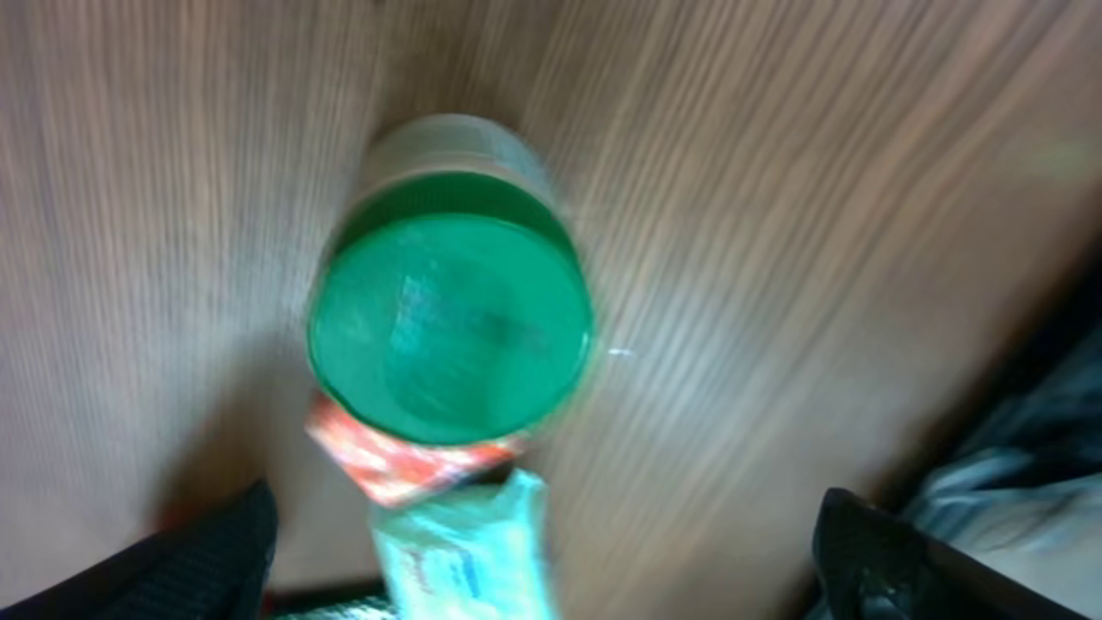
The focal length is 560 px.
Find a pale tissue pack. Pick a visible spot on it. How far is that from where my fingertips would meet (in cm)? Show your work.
Where the fingertips would meet: at (544, 513), depth ~ 9.5 cm
Pale tissue pack: at (457, 543), depth ~ 25.4 cm
Ahead = object depth - fingertip depth = 25.4 - 9.5 = 15.9 cm
Right of the fingertips ~ -4.0 cm
Down from the fingertips ~ 7.2 cm
Straight-line distance = sqrt(ahead**2 + right**2 + down**2) = sqrt(15.9**2 + (-4.0)**2 + 7.2**2) = 17.9 cm
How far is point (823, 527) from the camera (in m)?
0.092
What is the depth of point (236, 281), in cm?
20.1
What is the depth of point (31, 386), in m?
0.213
